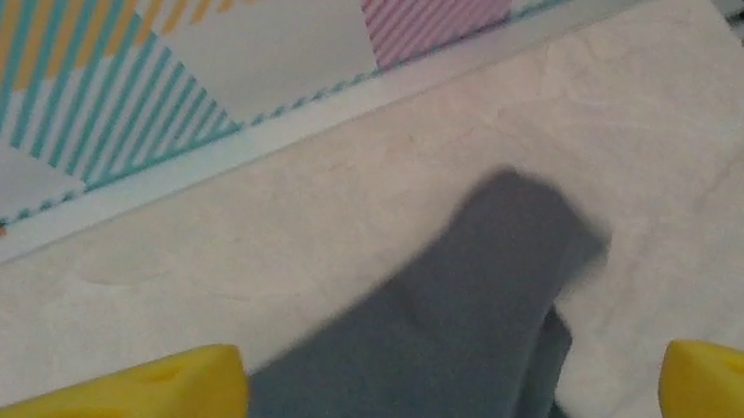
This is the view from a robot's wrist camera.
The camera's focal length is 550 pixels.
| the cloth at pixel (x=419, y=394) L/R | left |
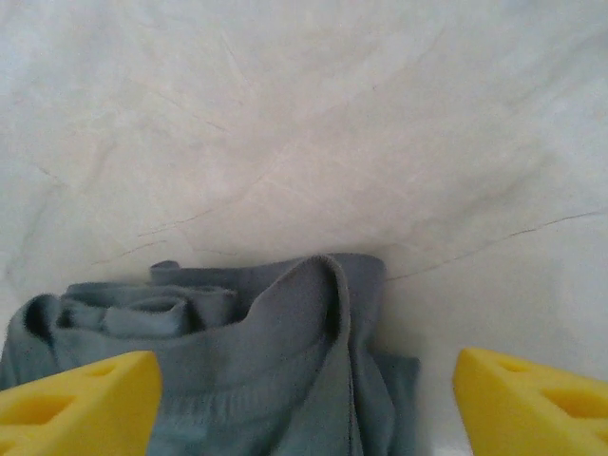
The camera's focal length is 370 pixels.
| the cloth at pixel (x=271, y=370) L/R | left |
